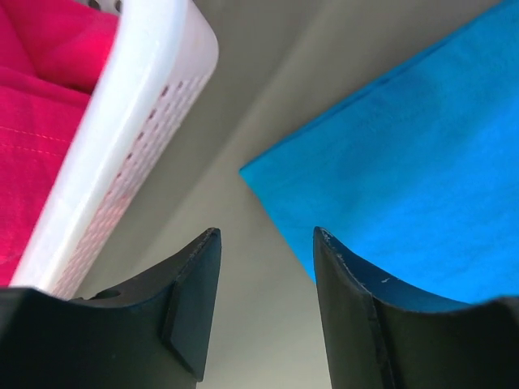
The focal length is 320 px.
### What is the forward (approach-axis) distance from the jaw tips to the cloth seen at (406,170)?
[A] 0.060 metres
[B] 0.028 metres
[C] 0.131 metres
[D] 0.282 metres
B

### From this vantage point, how far off is the white lattice basket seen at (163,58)?
[A] 0.083 metres
[B] 0.040 metres
A

### Gripper aimed at the cloth seen at (406,170), within 0.05 metres?
[A] No
[B] Yes
A

